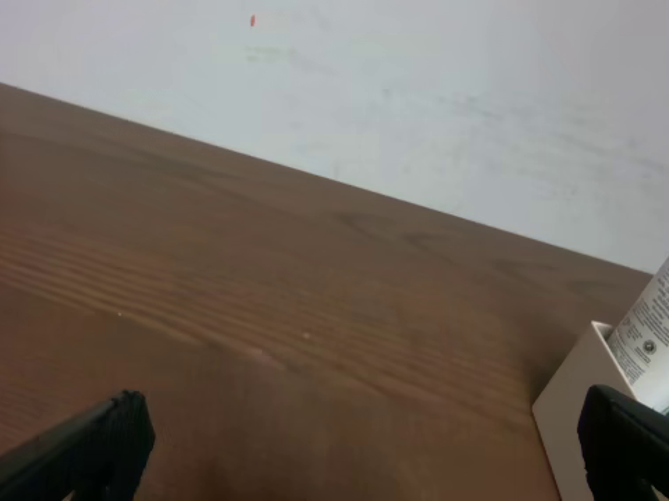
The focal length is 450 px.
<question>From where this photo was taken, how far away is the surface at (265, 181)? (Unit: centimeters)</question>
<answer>It's about 58.2 cm away.</answer>
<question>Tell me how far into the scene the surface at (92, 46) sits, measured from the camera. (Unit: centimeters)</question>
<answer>Looks like 60.3 cm.</answer>
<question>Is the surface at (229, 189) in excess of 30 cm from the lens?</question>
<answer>Yes</answer>
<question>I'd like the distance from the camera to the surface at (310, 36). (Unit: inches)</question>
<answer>Approximately 21.5 in.</answer>
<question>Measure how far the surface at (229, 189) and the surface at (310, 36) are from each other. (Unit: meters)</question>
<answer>Straight line: 0.209 m.</answer>
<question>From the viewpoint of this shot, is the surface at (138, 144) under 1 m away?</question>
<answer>Yes</answer>
